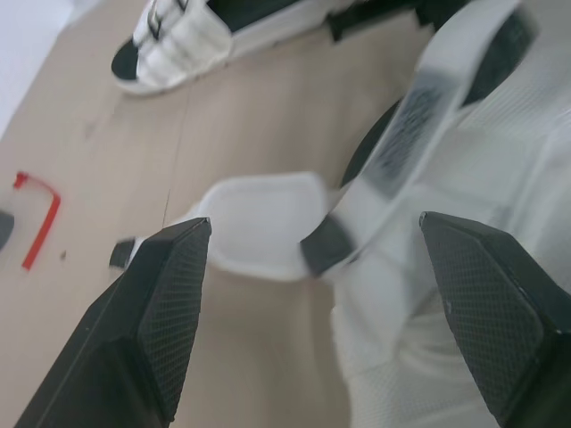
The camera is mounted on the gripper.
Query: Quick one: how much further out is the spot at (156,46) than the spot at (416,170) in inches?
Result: Around 7.6 inches, I think.
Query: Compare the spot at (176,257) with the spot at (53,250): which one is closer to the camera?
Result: The closer one is the spot at (176,257).
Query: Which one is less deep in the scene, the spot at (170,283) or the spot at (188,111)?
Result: The closer one is the spot at (170,283).
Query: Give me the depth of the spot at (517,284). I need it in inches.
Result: 2.5 inches.
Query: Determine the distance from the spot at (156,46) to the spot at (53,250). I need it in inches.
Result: Roughly 7.5 inches.
